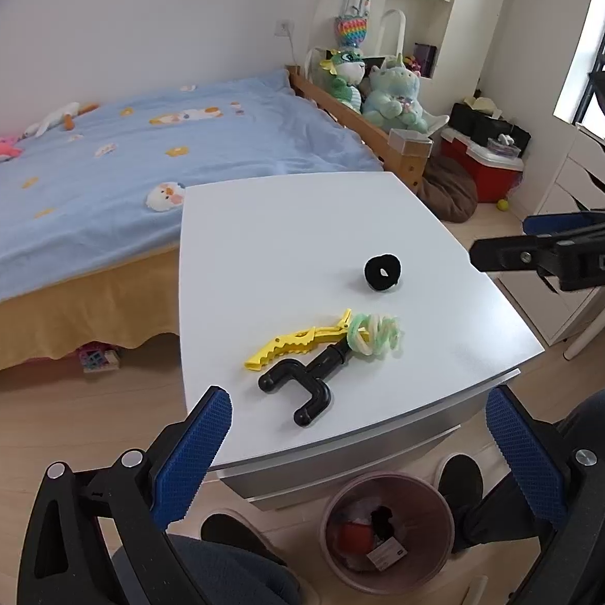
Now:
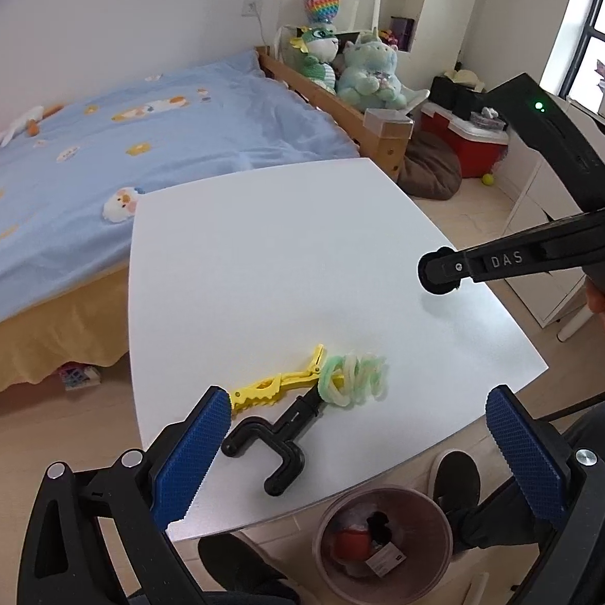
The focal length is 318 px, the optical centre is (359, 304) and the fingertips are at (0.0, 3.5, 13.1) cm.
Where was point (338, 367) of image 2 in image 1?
[363, 324]
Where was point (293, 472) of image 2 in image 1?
[320, 406]
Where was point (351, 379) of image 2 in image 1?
[374, 332]
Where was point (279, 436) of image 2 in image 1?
[311, 374]
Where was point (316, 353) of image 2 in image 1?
[345, 315]
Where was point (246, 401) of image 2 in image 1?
[284, 346]
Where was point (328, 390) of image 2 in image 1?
[355, 339]
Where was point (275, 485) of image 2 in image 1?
[303, 416]
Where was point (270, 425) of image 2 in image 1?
[303, 366]
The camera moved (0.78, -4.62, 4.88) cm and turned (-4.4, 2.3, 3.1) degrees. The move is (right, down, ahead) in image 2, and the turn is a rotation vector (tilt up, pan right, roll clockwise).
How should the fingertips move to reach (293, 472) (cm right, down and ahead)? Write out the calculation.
Match in image 1: (320, 406)
Lens distortion: too large to triangulate
Depth: about 17.2 cm
Right of the camera: about -4.0 cm
Down from the camera: about 10.3 cm
Offset = (right, down, depth) - fingertips = (-4.0, 10.3, 17.2) - (0.0, 3.5, 13.1) = (-4.0, 6.8, 4.1) cm
Is that point where the fingertips would close? no
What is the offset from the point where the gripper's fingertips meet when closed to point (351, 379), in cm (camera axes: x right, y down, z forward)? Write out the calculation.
Match in image 1: (374, 332)
Lens distortion: small
With the camera's turn undone = (374, 332) rotated by (4.4, -2.3, -3.1) degrees = (362, 307)
Parallax in y = 307 - 379 = -72 px
Pixels from centre = 307 - 304 = 3 px
Depth = (focal length * move down - pixels from centre * move ahead) / parallax = (318 * (-4.62) - 3 * 4.88) / (-72) = (-1469.16 - 14.64) / (-72) = -1483.8 / (-72) = 20.6 cm
Right of the camera = (x - centre x) * depth / focal length = (351 - 359) * 20.6 / 318 = -0.5 cm
Down from the camera = (y - centre y) * depth / focal length = (379 - 304) * 20.6 / 318 = 4.9 cm
Offset = (right, down, depth) - fingertips = (-0.5, 4.9, 20.6) - (0.0, 3.5, 13.1) = (-0.5, 1.4, 7.5) cm
Is that point where the fingertips would close? no
